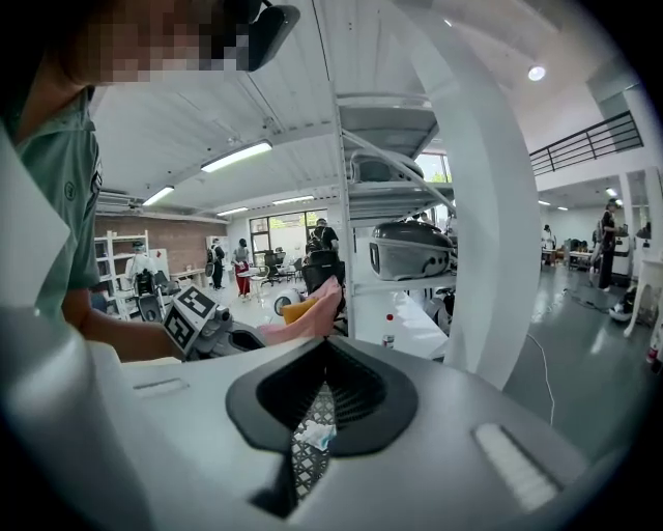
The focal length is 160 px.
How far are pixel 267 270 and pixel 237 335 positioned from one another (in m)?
4.583

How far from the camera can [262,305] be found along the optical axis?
3.188 m

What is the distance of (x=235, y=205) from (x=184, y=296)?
5.208 metres

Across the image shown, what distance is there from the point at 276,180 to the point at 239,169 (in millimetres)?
905

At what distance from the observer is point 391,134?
717mm

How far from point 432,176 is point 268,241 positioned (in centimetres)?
499.8

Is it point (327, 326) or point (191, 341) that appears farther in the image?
point (327, 326)

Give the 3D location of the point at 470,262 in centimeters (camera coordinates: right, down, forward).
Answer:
(47.1, 0.2, 41.4)

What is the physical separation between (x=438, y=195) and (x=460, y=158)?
16.0 cm

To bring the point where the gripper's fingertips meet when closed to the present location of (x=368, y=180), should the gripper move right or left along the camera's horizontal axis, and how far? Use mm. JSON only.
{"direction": "right", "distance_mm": 180}

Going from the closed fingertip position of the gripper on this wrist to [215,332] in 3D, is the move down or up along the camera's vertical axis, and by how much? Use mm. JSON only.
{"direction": "down", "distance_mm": 59}

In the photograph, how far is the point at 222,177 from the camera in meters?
2.806

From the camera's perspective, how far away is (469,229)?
40.3 cm

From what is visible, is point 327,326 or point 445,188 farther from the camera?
point 327,326

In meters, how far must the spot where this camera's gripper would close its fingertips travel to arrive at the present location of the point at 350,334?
0.575

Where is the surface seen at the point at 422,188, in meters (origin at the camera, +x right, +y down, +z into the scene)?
(0.368, -0.292, 0.529)

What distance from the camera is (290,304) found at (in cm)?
129.2

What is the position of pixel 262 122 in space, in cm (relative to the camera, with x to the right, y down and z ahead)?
(-84.2, -178.0, 151.7)

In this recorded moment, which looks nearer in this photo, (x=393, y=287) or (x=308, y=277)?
(x=393, y=287)

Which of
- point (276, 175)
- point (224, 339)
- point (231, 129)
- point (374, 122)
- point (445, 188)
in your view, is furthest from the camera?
point (276, 175)

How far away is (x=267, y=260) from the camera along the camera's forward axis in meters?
4.590

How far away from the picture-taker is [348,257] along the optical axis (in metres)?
0.568

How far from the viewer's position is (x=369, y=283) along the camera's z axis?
621mm

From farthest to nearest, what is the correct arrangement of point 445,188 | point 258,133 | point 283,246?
point 283,246, point 258,133, point 445,188

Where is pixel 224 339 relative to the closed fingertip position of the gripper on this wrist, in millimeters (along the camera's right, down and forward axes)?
(-164, 74, 108)

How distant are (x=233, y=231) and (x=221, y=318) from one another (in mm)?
5559

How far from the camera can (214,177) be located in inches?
107.76
